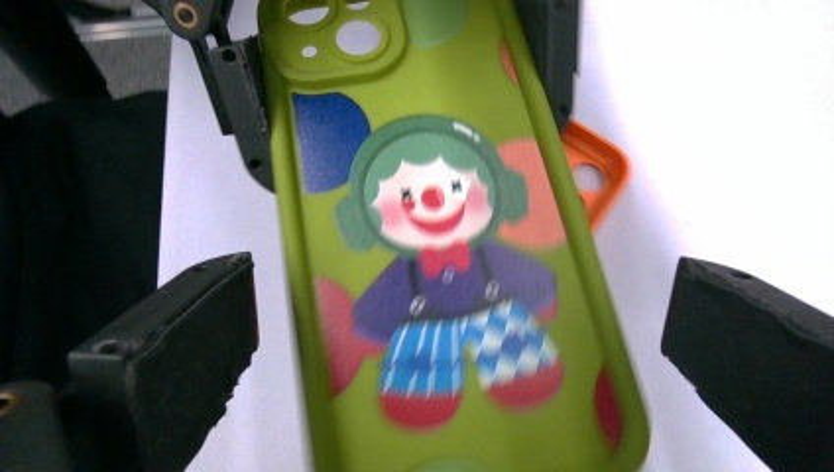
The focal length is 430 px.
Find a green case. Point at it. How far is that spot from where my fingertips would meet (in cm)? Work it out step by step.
Where the fingertips would meet: pixel (450, 260), depth ≈ 11.2 cm
Green case: pixel (467, 374), depth ≈ 9.4 cm
Forward = object depth - fingertip depth = 9.4 - 11.2 = -1.8 cm
Right of the fingertips ≈ 0.2 cm
Down from the fingertips ≈ 2.4 cm
Straight-line distance = √(forward² + right² + down²) = √((-1.8)² + 0.2² + 2.4²) = 3.0 cm
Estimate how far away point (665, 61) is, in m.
0.25
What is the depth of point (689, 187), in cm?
22.1
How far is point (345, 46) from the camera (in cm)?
11.7
